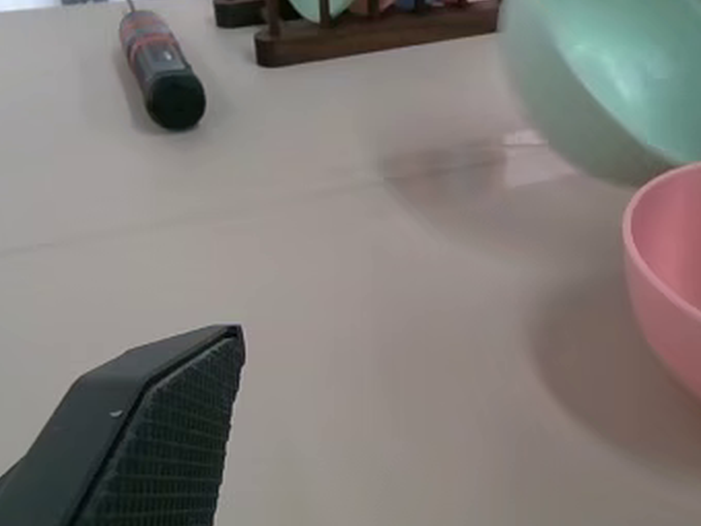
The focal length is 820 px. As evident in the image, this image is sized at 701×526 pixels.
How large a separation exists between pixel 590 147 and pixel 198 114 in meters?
0.249

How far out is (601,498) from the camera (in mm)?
243

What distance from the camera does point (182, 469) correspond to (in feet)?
0.275

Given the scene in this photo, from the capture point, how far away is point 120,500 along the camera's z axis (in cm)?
7.0

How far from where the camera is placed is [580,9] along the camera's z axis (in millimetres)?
405

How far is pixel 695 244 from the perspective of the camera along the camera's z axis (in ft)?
1.019

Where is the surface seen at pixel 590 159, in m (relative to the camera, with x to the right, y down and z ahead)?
(0.105, -0.045, 0.349)

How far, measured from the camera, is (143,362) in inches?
3.43

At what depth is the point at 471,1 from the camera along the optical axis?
2.074 ft

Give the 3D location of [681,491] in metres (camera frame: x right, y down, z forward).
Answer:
(0.103, 0.072, 0.242)

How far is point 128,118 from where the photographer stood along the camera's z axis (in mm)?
535

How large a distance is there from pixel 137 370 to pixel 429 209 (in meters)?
0.335

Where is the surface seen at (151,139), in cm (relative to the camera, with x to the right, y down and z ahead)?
(-11.9, -7.5, 50.9)

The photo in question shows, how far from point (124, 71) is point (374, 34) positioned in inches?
7.05

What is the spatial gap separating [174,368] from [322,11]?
51.1cm

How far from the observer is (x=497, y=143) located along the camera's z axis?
47.5 centimetres
